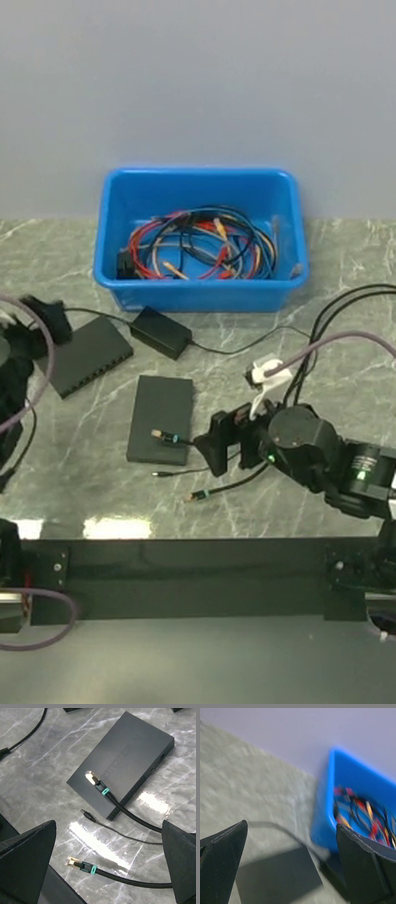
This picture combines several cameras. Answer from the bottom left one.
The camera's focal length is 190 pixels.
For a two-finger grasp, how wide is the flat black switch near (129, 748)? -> 10.2 cm
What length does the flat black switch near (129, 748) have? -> 15.7 cm
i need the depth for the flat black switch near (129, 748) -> 29.0 cm
